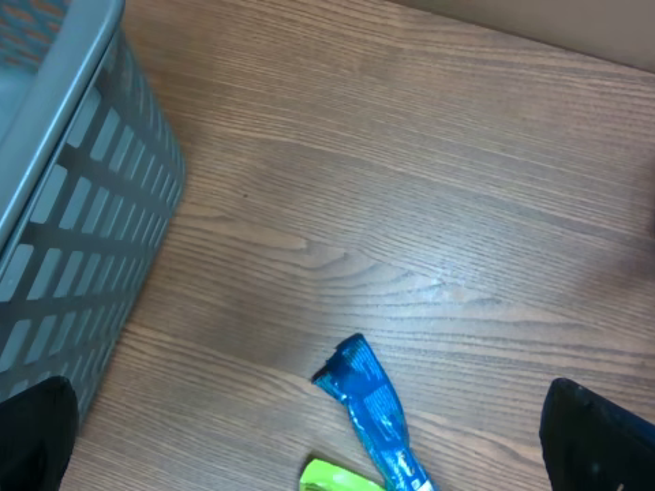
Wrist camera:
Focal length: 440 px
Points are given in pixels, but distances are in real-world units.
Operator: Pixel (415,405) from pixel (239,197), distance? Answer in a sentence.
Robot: Pixel (239,197) lies at a distance from pixel (415,405) of about 0.255 m.
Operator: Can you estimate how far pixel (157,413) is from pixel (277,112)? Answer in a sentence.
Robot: Taking depth into account, pixel (277,112) and pixel (157,413) are 0.308 m apart.
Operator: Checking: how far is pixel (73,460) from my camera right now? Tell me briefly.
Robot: The camera sees pixel (73,460) at a depth of 0.392 m.
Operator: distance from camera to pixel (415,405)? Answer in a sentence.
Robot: From where the picture was taken, pixel (415,405) is about 0.409 m away.
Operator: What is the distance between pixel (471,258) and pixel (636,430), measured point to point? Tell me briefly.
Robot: As the crow flies, pixel (471,258) to pixel (636,430) is 0.366 m.
